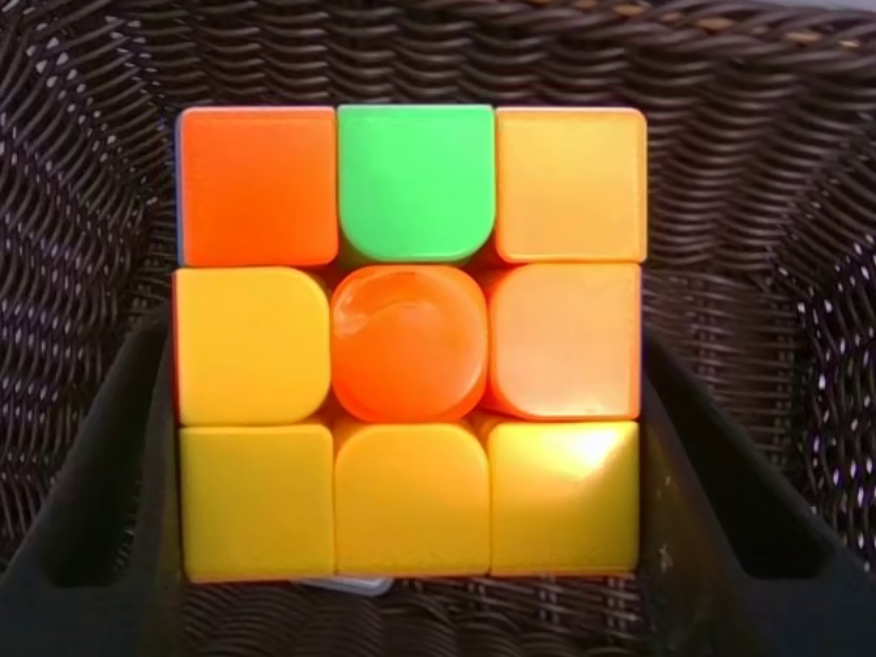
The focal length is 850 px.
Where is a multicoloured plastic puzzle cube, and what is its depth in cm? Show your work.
Pixel: (410, 345)
Edges: (409, 106), (409, 575)
Size in pixels = 575 - 106 = 469 px
True size ~ 6.1 cm
Depth = focal length * true size / size in pixels = 850 * 6.1 / 469 = 11.1 cm
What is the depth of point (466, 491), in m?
0.11
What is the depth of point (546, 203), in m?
0.11
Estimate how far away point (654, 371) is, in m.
0.12
